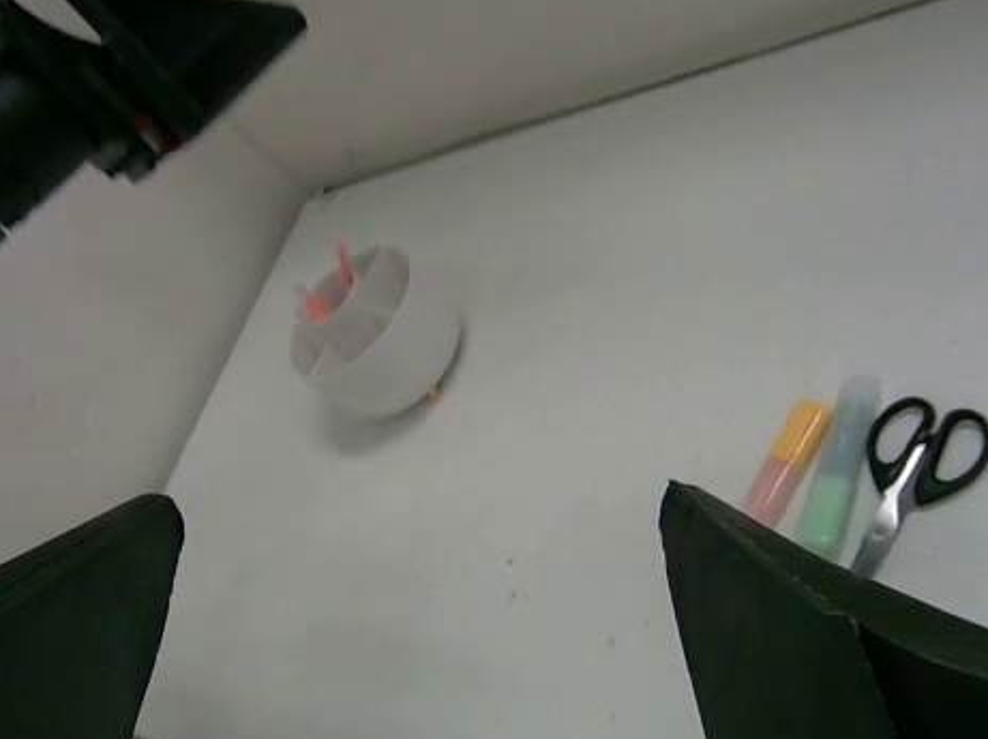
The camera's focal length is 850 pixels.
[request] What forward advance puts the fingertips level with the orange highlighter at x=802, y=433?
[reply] 24 cm.
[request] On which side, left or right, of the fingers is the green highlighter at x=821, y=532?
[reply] Right.
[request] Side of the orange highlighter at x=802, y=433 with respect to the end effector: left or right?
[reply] Right.
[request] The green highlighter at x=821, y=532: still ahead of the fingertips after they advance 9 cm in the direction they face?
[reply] Yes.
